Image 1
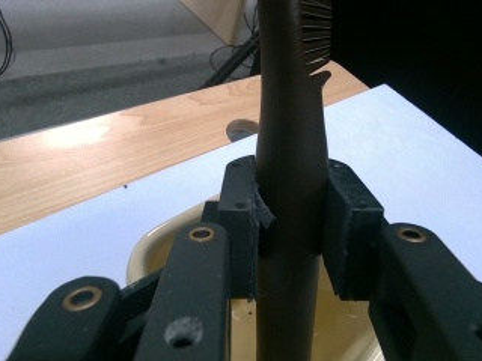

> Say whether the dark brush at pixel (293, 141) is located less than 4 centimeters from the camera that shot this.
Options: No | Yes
No
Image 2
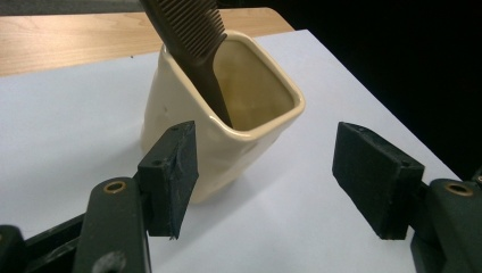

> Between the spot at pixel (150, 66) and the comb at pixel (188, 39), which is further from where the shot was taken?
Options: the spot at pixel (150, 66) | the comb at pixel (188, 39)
the spot at pixel (150, 66)
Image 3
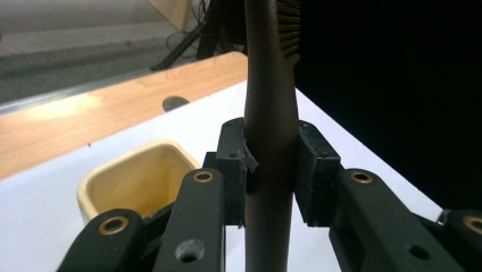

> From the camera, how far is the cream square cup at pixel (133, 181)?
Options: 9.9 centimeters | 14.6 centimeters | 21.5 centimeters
21.5 centimeters
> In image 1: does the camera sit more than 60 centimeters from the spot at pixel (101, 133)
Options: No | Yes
No
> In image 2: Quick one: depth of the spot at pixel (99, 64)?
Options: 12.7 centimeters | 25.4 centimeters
25.4 centimeters
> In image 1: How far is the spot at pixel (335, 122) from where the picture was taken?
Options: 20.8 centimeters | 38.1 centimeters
38.1 centimeters
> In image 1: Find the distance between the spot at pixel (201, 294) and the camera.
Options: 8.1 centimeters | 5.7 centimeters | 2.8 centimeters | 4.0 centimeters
5.7 centimeters
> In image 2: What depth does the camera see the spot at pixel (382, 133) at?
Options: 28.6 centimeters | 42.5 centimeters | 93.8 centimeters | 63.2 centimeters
42.5 centimeters
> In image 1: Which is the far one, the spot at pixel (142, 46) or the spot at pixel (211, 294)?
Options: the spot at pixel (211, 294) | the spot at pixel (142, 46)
the spot at pixel (142, 46)
